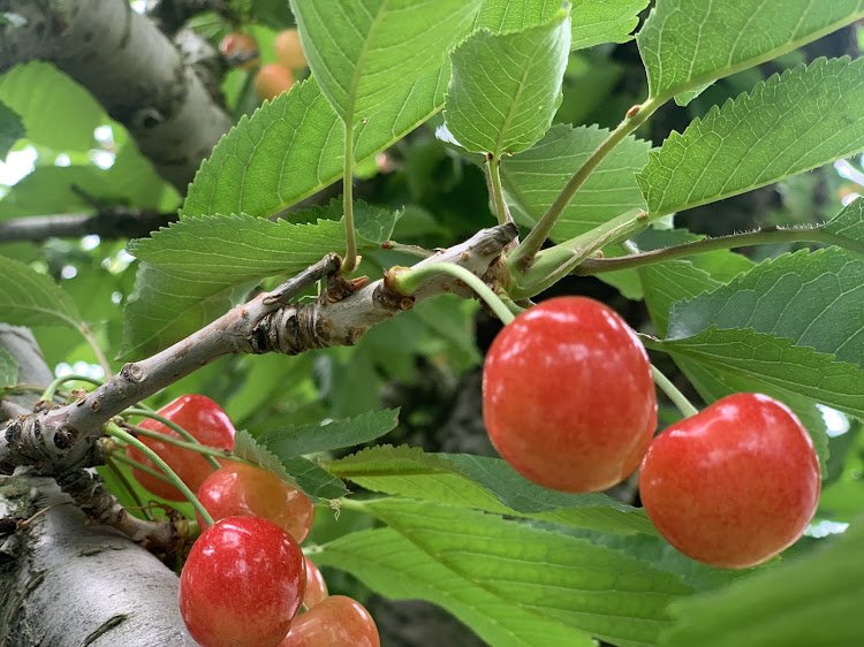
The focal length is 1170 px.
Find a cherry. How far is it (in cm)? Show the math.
Position in the image: (570, 396)
Edges: (550, 299), (589, 491)
Size in pixels = sqrt((589 - 550)^2 + (491 - 299)^2) = 196 px
Real size ≈ 2.2 cm
Depth = focal length * real size / size in pixels = 1170 * 2.2 / 196 = 13.1 cm
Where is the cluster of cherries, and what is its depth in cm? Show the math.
Position in the image: (612, 428)
Edges: (490, 350), (808, 523)
Size in pixels = sqrt((808 - 490)^2 + (523 - 350)^2) = 362 px
Real size ≈ 4.2 cm
Depth = focal length * real size / size in pixels = 1170 * 4.2 / 362 = 13.6 cm
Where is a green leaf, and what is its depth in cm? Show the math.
Position in the image: (483, 487)
Edges: (326, 464), (656, 531)
Size in pixels = sqrt((656 - 326)^2 + (531 - 464)^2) = 337 px
Real size ≈ 5.4 cm
Depth = focal length * real size / size in pixels = 1170 * 5.4 / 337 = 18.7 cm
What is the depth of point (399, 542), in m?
0.226
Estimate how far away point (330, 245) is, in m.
0.178
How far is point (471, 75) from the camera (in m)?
0.162
